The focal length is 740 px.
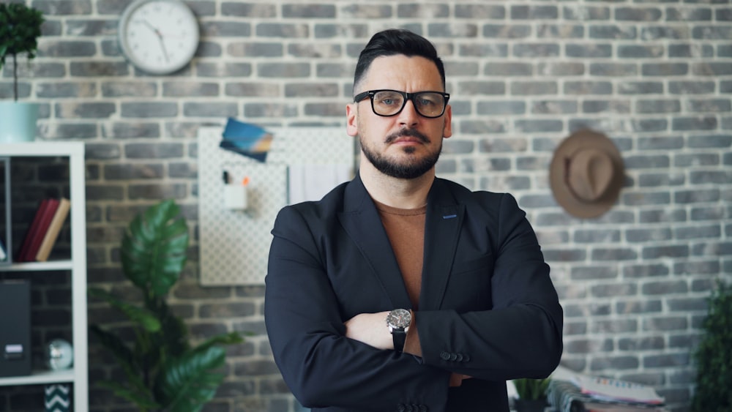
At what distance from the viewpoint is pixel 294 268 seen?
163 cm

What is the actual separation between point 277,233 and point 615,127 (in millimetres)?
2343

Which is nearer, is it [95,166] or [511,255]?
[511,255]

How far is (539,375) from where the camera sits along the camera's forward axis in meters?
1.63

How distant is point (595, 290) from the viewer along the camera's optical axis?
3.51 metres

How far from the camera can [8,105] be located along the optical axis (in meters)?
2.75

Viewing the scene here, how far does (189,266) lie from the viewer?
3188 millimetres

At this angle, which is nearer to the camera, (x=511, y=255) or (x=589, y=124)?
(x=511, y=255)

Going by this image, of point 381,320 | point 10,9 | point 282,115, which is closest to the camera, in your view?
point 381,320

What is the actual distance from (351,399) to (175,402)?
1.58 m

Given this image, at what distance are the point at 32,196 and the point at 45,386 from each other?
770 millimetres

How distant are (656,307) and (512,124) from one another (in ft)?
3.75

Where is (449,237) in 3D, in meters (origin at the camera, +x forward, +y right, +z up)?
(1.65, 0.19, -0.07)

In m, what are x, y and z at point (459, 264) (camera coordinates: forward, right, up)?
(1.63, 0.21, -0.13)

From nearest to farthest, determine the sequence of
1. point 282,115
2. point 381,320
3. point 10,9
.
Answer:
point 381,320 → point 10,9 → point 282,115

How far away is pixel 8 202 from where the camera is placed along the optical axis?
271 centimetres

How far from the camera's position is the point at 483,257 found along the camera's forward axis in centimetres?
166

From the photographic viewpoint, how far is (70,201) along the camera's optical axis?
287cm

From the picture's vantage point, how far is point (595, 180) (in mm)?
3449

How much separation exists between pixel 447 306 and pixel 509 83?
2.04 m

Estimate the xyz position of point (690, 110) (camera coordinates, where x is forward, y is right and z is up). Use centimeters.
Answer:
(360, 158, 46)

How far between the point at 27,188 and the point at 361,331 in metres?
2.04

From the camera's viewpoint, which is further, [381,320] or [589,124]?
[589,124]
